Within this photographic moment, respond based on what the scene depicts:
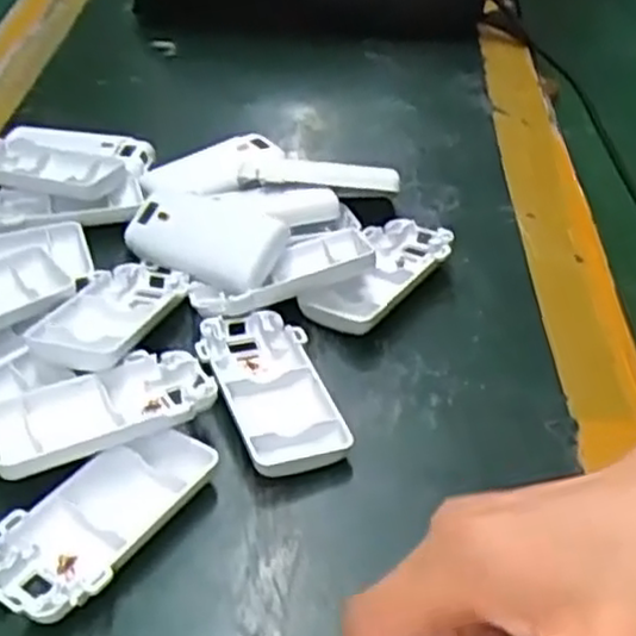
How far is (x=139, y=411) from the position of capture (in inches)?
14.24

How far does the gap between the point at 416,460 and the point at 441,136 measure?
289 mm

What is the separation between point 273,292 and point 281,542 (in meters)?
0.130

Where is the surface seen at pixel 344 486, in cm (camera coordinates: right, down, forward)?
(1.1, 7.2, 35.3)

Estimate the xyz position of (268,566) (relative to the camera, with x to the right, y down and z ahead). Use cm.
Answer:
(-1.9, 9.6, 31.8)

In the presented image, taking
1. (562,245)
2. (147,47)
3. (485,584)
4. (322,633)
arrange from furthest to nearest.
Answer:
(147,47) → (562,245) → (322,633) → (485,584)

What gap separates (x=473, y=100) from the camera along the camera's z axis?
626mm

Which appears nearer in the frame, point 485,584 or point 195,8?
point 485,584

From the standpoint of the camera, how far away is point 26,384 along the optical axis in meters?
0.368

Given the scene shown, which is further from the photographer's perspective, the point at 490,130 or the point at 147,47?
the point at 147,47

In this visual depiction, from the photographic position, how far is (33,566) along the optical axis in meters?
0.311

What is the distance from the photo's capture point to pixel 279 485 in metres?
0.348

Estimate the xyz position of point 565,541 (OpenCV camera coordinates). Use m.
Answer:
(0.062, 0.056, 0.206)

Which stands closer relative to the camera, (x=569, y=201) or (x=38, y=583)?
(x=38, y=583)

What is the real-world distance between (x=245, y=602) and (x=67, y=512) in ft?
0.261

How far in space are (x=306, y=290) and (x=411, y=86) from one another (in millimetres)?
280

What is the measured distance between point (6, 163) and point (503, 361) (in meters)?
0.322

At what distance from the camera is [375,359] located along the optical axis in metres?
0.407

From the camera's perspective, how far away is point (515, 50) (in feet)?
2.269

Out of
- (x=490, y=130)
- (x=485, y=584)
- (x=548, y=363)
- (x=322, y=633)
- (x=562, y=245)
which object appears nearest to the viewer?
(x=485, y=584)

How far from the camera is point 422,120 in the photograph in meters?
0.595

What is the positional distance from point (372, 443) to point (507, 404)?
0.070 m

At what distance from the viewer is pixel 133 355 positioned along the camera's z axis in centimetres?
37.4
